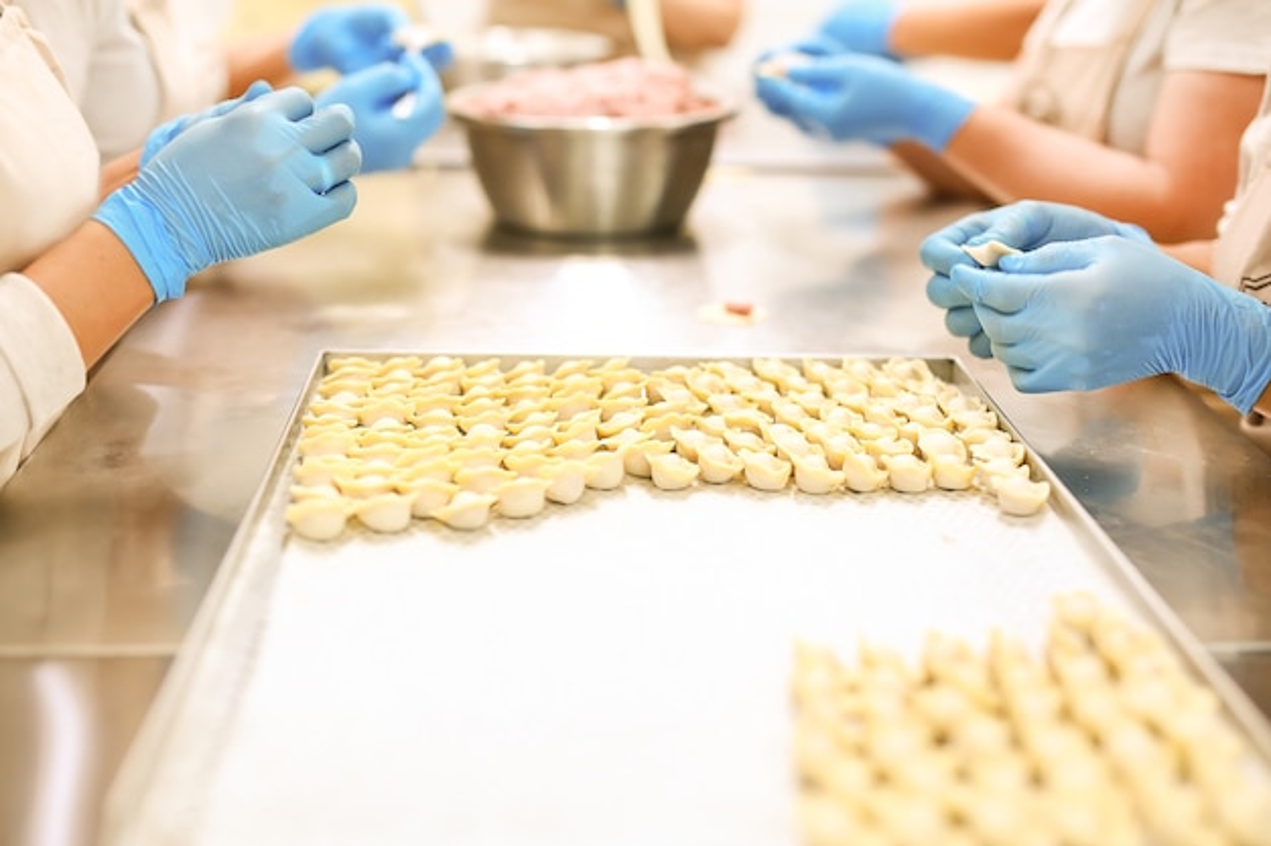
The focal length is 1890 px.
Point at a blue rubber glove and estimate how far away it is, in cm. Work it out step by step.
Pixel: (236, 187)
Endpoints: (124, 242), (352, 130)
Span in pixels = √((352 - 124)² + (242 - 130)²) = 254 px
Real span ≈ 16.8 cm
Depth = focal length × real span / span in pixels = 1890 × 16.8 / 254 = 125.0 cm
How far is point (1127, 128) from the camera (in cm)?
154.2
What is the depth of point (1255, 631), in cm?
109.4
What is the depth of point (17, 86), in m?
1.223
